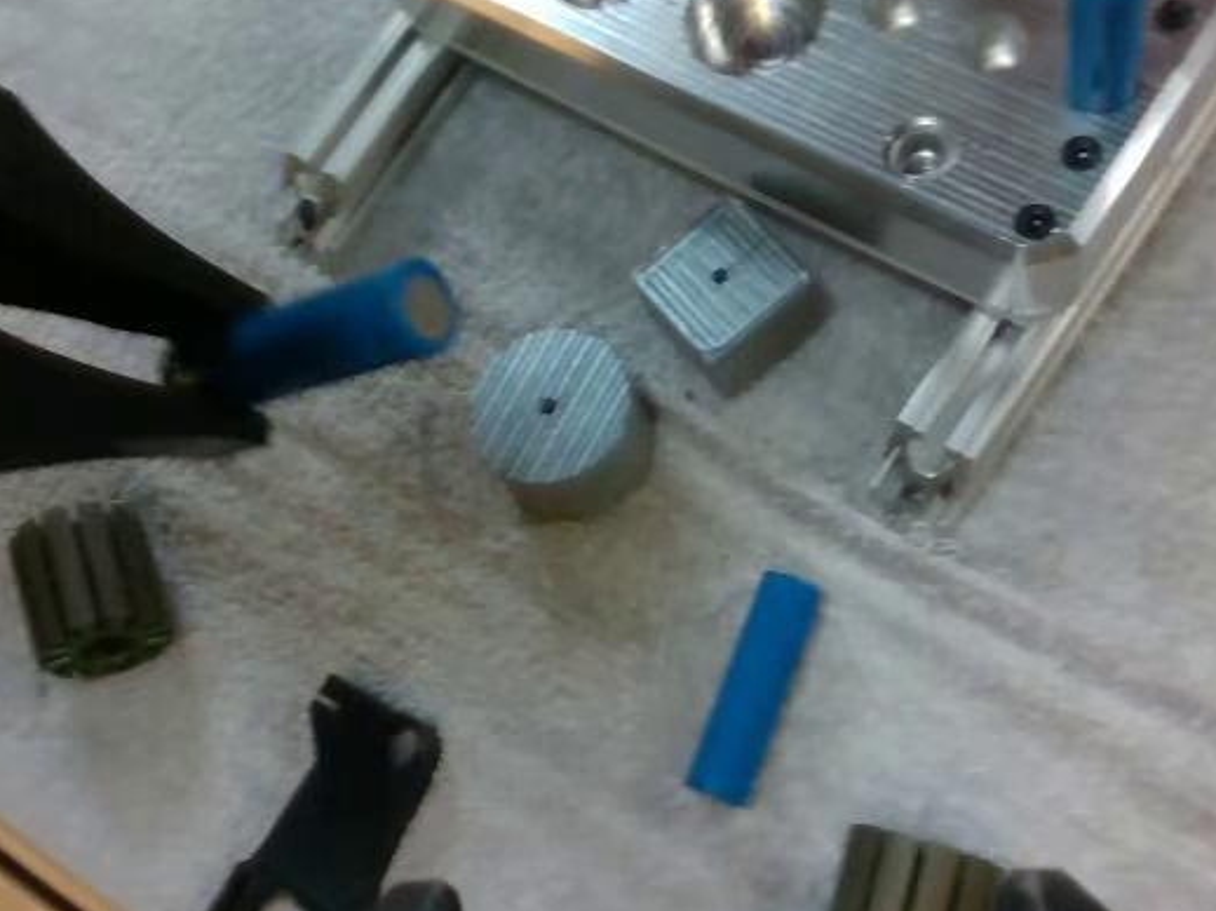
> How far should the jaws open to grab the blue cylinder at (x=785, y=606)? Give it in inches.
0.7 inches
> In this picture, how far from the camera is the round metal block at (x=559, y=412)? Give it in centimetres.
I'd estimate 41.2 centimetres.
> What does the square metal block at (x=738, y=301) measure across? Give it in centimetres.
roughly 4.0 centimetres
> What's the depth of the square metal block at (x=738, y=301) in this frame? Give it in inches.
It's roughly 16.1 inches from the lens.
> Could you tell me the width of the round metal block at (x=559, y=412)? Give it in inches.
Roughly 1.9 inches.
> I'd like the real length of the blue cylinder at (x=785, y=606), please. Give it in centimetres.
6.4 centimetres, roughly.
